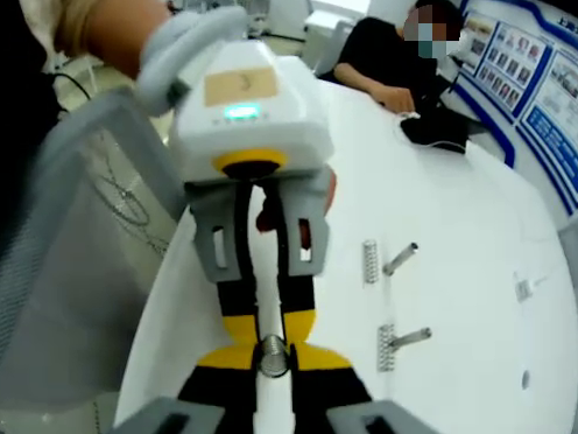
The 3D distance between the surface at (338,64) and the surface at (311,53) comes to 1760 millimetres.
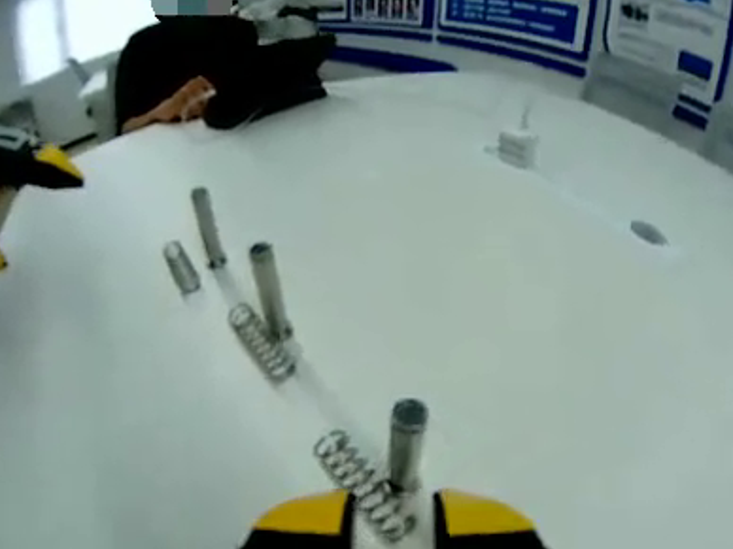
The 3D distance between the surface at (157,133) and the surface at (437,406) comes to 622 millimetres.
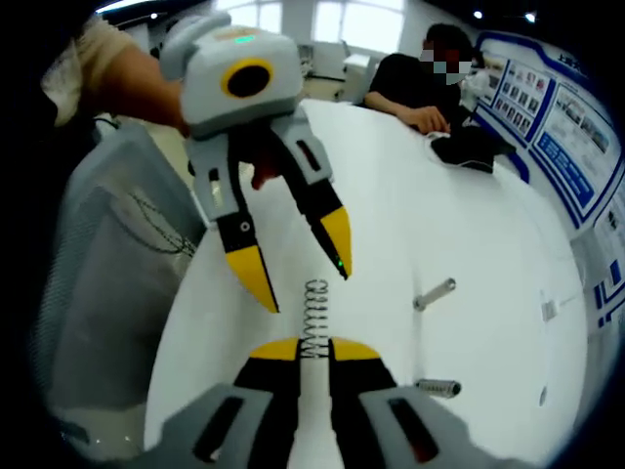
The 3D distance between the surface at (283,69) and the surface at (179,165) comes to 1778 millimetres.
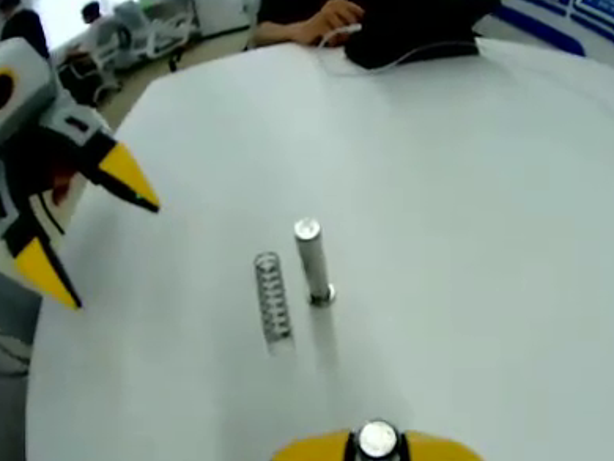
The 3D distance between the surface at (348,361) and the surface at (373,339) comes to 18 millimetres.
